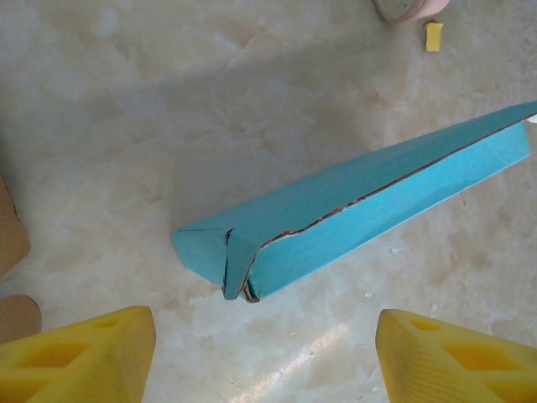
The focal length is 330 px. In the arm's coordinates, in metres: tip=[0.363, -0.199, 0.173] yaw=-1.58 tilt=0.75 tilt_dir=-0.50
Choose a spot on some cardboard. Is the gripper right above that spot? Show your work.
Cardboard: pixel (13, 237)
Where the gripper would land: (176, 290)
Gap right in the image ~ -0.097 m
Gap up in the image ~ 0.032 m
Image right, in the arm's axes = (cos(yaw), sin(yaw)) = (cos(-1.58), sin(-1.58)) = (-0.009, -1.000)
Image up, in the arm's axes = (-sin(yaw), cos(yaw)) = (1.000, -0.009)
Move = gap right * image right + gap up * image up = -0.097 * (-0.009, -1.000) + 0.032 * (1.000, -0.009) = (0.033, 0.097) m
Goal = tip + move = (0.363, -0.199) + (0.033, 0.097) = (0.396, -0.102) m
Length of the move = sqrt(0.033**2 + 0.097**2) = 0.102 m
Lined up (within 0.02 m)? 0.102 >= 0.02, so no
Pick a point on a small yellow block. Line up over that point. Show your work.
Small yellow block: pixel (433, 28)
Where the gripper would land: (176, 290)
Gap right in the image ~ 0.259 m
Gap up in the image ~ 0.278 m
Image right, in the arm's axes = (cos(yaw), sin(yaw)) = (cos(-1.58), sin(-1.58)) = (-0.009, -1.000)
Image up, in the arm's axes = (-sin(yaw), cos(yaw)) = (1.000, -0.009)
Move = gap right * image right + gap up * image up = 0.259 * (-0.009, -1.000) + 0.278 * (1.000, -0.009) = (0.276, -0.262) m
Goal = tip + move = (0.363, -0.199) + (0.276, -0.262) = (0.639, -0.461) m
Length of the move = sqrt(0.276**2 + (-0.262)**2) = 0.381 m
Already lined up (within 0.02 m)? 0.381 >= 0.02, so no
